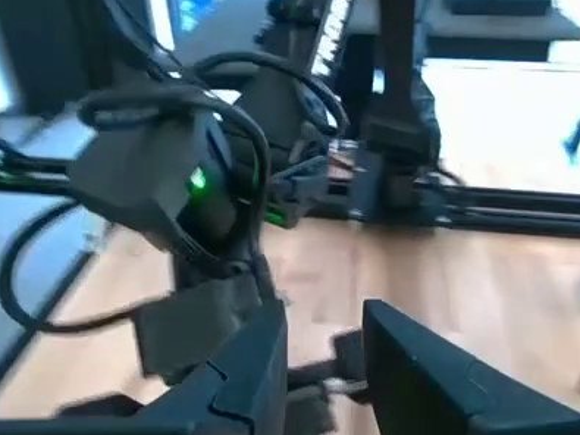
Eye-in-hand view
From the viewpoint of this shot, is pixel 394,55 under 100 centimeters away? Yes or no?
yes
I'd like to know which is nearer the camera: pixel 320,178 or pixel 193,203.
pixel 193,203
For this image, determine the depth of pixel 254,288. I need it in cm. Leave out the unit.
24.2
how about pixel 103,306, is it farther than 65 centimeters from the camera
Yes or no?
no
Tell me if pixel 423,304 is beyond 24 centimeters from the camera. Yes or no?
yes
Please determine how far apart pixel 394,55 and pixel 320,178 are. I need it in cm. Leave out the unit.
27.0
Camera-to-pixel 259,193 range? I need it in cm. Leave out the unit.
22.6
